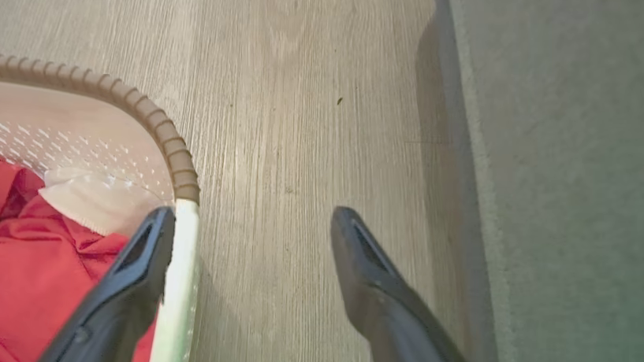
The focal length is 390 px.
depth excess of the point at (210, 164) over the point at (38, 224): 0.090 m.
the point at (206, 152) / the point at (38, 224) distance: 0.139 m.
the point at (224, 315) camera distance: 0.285 m.
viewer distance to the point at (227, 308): 0.287 m.
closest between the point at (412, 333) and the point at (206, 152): The point at (412, 333).
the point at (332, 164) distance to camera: 0.330 m.
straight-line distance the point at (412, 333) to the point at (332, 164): 0.259 m.
